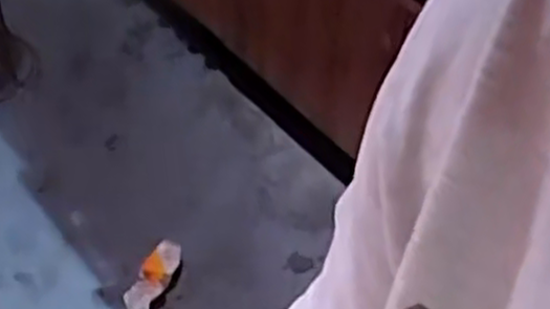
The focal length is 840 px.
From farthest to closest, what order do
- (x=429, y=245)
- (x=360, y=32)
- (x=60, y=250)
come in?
(x=60, y=250) → (x=360, y=32) → (x=429, y=245)

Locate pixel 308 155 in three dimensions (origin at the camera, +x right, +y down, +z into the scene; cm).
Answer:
(8.5, 0.2, 213.8)

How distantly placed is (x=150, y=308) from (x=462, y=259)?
154.4cm

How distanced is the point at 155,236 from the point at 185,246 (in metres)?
0.11

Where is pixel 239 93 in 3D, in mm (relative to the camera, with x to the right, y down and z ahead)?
(-115, -196, 2707)

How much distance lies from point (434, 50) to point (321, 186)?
1793 millimetres

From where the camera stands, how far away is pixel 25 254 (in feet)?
6.21

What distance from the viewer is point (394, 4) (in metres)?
1.64

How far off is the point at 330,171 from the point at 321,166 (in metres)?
0.03

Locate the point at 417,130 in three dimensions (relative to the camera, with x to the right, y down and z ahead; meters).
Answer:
(0.045, -0.008, 0.266)

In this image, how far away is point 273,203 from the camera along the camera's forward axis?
2033 millimetres

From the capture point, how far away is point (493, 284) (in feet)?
0.81

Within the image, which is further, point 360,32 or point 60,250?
point 60,250

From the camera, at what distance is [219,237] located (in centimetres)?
195.0

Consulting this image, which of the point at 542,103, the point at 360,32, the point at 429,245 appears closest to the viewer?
the point at 542,103

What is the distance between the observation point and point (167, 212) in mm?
2041

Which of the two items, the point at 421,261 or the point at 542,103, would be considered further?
the point at 421,261

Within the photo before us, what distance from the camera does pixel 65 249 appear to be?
1.93 meters

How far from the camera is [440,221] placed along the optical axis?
24.5cm

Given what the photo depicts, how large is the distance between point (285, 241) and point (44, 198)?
70.9cm

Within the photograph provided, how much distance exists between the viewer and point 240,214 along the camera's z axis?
2012mm

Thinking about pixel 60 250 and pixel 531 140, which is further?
pixel 60 250

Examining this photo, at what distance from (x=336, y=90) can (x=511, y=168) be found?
1.46 m
